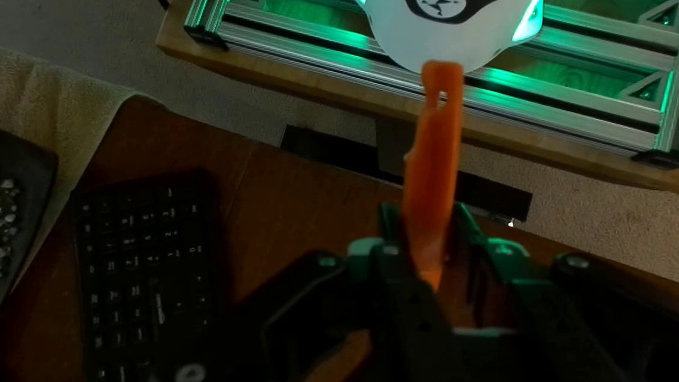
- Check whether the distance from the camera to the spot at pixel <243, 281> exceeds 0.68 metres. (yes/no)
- no
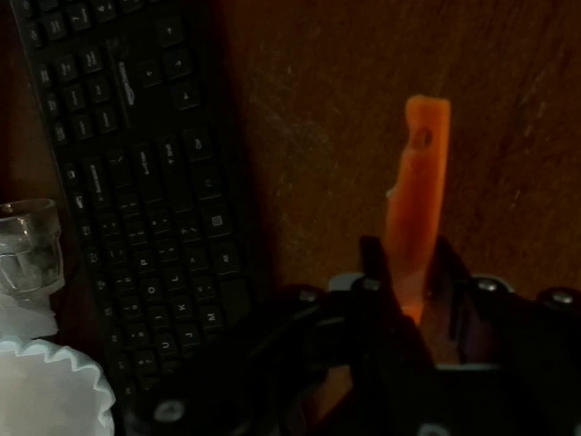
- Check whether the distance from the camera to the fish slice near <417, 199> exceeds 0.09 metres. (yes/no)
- yes
